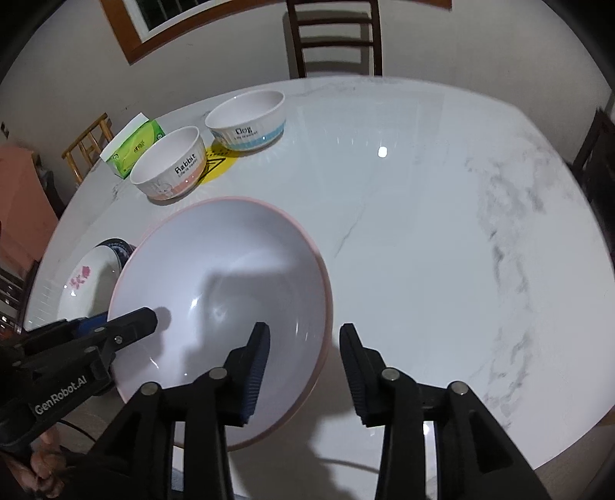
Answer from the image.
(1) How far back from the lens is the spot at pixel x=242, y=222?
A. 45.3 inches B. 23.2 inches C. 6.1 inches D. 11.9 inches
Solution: C
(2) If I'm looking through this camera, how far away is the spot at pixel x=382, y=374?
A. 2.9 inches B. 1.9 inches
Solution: A
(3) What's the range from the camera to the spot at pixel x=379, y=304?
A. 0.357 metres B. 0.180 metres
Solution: B
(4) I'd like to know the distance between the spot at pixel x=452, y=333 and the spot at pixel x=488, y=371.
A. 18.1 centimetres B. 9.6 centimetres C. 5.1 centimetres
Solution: C
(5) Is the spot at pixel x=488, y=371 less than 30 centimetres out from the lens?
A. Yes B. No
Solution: A
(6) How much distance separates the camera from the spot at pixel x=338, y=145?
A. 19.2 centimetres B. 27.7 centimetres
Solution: B
